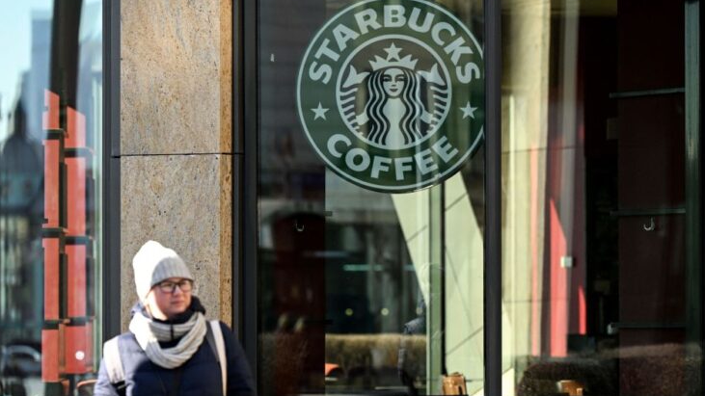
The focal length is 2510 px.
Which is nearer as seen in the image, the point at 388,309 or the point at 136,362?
the point at 136,362

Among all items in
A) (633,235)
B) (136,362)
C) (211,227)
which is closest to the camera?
(136,362)

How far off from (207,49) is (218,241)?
43.2 inches

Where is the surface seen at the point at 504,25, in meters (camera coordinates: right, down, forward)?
(1.00, -1.13, 16.47)

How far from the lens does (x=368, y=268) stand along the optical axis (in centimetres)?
1700

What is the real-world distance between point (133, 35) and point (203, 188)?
3.38 ft

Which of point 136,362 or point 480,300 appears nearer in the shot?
point 136,362

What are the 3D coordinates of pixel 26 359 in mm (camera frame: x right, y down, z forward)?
(-2013, 1000, 15522)

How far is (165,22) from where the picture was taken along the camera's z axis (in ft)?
47.3

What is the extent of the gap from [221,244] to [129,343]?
4.44m

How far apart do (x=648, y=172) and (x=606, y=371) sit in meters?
2.55

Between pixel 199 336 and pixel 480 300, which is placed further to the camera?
pixel 480 300

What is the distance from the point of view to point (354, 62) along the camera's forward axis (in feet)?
49.2

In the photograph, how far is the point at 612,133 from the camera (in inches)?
716

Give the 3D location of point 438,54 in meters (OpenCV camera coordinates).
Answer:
(0.51, -0.86, 14.99)

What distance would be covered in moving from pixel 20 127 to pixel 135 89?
5.07ft

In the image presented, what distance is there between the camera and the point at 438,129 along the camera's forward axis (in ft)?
49.1

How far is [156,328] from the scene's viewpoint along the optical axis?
31.6ft

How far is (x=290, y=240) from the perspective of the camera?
1481 cm

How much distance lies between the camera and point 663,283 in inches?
633

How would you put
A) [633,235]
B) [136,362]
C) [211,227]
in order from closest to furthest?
[136,362] → [211,227] → [633,235]

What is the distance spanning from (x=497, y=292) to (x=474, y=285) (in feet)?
1.78

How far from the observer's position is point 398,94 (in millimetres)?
15047
